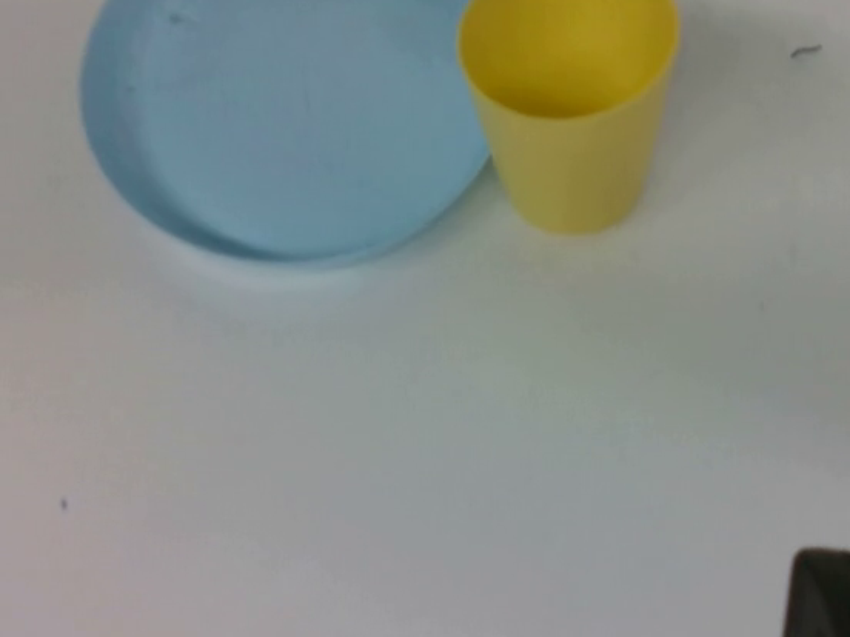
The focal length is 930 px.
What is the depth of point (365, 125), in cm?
42.4
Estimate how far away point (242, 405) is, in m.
0.378
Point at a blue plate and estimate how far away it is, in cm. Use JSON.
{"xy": [277, 125], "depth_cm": 43.0}
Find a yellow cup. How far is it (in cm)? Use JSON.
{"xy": [568, 99], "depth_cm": 39.2}
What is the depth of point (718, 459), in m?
0.347
